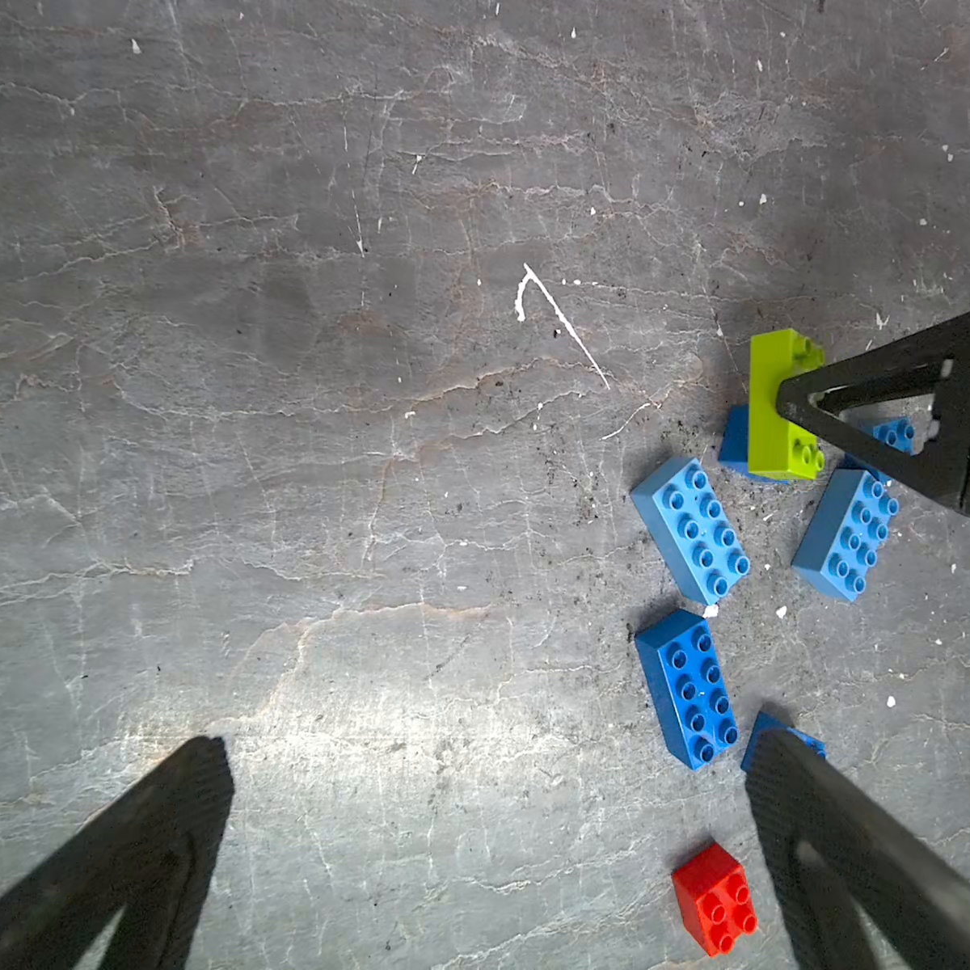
how far the lime-green long lego brick near [783, 355] from the small blue brick near [692, 530]
Answer in cm.
Answer: 8.7
Does the small blue brick near [692, 530] fit in 5 cm of space side to side? Return a boolean.
Answer: True
Figure out the length of the small blue brick near [692, 530]. Answer in cm.
Answer: 6.8
